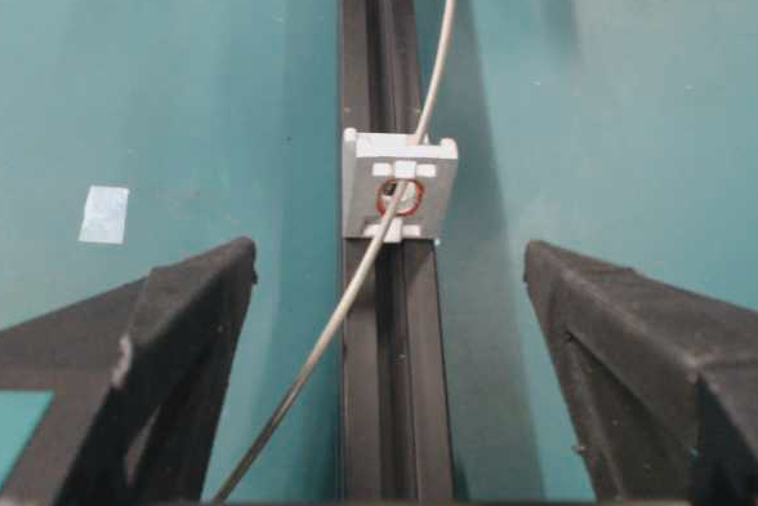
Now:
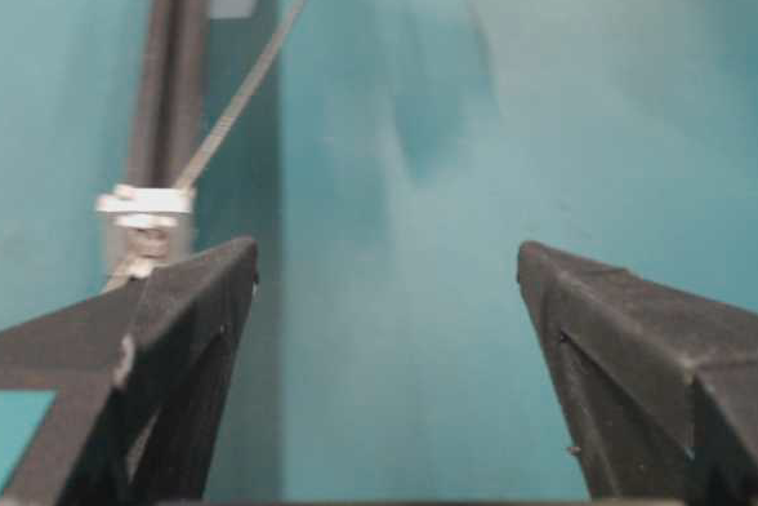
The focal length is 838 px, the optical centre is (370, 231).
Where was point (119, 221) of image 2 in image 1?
[377, 169]
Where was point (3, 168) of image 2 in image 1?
[177, 112]
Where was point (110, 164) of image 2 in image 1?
[294, 108]
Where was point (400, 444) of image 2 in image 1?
hidden
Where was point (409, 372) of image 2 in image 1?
hidden
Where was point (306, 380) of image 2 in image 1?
[545, 360]
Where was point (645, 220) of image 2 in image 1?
out of view
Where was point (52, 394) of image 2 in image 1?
on the gripper
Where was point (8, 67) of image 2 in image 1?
[170, 0]
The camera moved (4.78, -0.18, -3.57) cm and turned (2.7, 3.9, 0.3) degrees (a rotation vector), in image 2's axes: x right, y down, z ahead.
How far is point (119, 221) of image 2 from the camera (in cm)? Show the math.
In image 1: (377, 169)
Lens distortion: small
Without the rotation = (377, 169) rotated by (-2.7, -3.9, -0.3) degrees = (320, 209)
Shift in x = 320 - 119 = 201 px
Pixels from centre = 320 - 370 = -50 px
Depth = (focal length * move right - pixels from centre * move ahead) / shift = (838 * 4.78 - (-50) * (-3.57)) / 201 = (4005.64 - 178.5) / 201 = 3827.14 / 201 = 19.0 cm
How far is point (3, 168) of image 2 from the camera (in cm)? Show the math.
In image 1: (177, 112)
Lens distortion: small
Without the rotation = (177, 112) rotated by (-2.7, -3.9, -0.3) degrees = (117, 151)
Shift in x = 117 - 3 = 114 px
Pixels from centre = 117 - 370 = -253 px
Depth = (focal length * move right - pixels from centre * move ahead) / shift = (838 * 4.78 - (-253) * (-3.57)) / 114 = (4005.64 - 903.21) / 114 = 3102.43 / 114 = 27.2 cm
